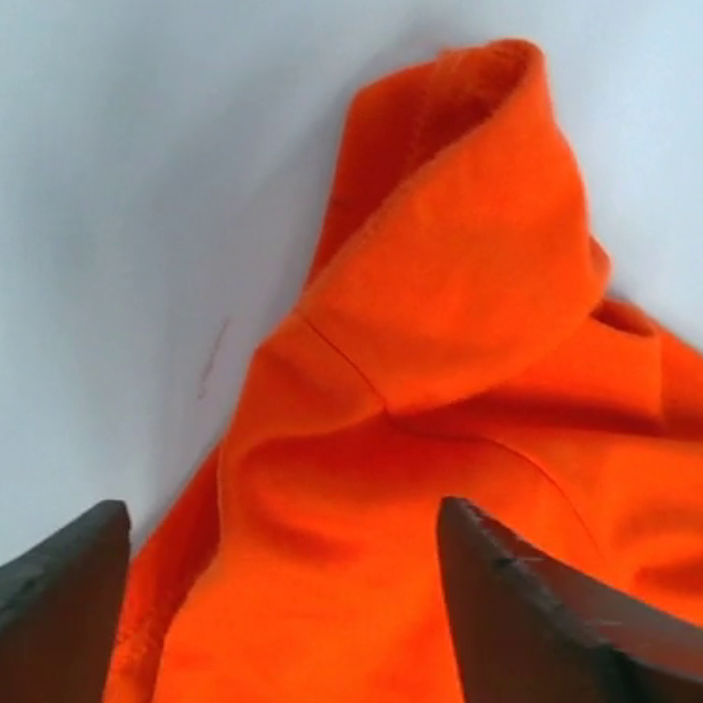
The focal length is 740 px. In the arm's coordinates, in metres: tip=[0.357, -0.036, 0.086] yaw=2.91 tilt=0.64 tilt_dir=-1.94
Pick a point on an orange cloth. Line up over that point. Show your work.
Orange cloth: pixel (453, 356)
Spot straight below the gripper: (273, 482)
Gap right in the picture ≈ 0.046 m
Gap up in the picture ≈ 0.026 m
Picture right, in the arm's axes = (cos(yaw), sin(yaw)) = (cos(2.91), sin(2.91)) = (-0.973, 0.230)
Picture up, in the arm's axes = (-sin(yaw), cos(yaw)) = (-0.230, -0.973)
Move = gap right · picture right + gap up · picture up = 0.046 · (-0.973, 0.230) + 0.026 · (-0.230, -0.973) = (-0.051, -0.015) m
New position = tip + move = (0.357, -0.036) + (-0.051, -0.015) = (0.306, -0.051) m
Length of the move = √((-0.051)² + (-0.015)²) = 0.053 m
Lined up to begin with (within 0.02 m)? 0.053 ≥ 0.02, so no
